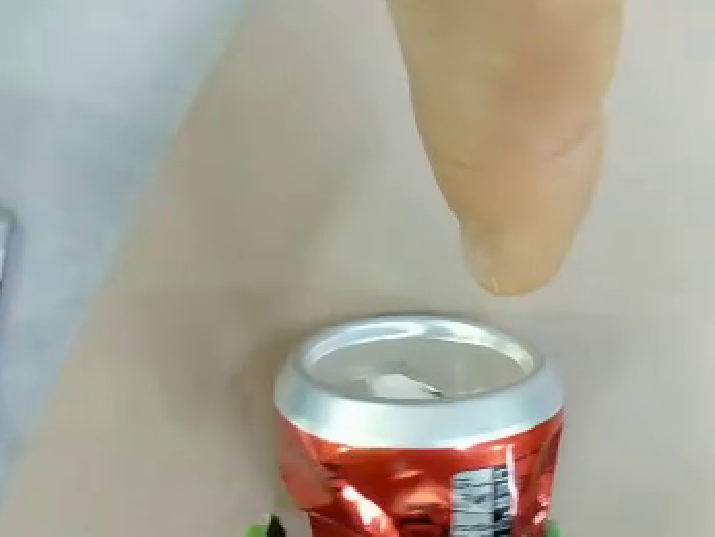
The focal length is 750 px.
- what depth is the spot at <34, 459> at
Round it.
- 16 cm
- Compute the depth of the spot at <94, 432> in camera coordinates. Round it.
- 16 cm
- What distance is there between the spot at <494, 304> and the spot at <91, 335>? Round it.
- 9 cm
- How far is the spot at <494, 304> from where the picture was taken? Round it.
- 16 cm
- Who's farther from the camera here, the spot at <368, 370> or the spot at <75, 170>?
- the spot at <75, 170>
- distance camera the spot at <280, 219>
Round it.
- 15 cm
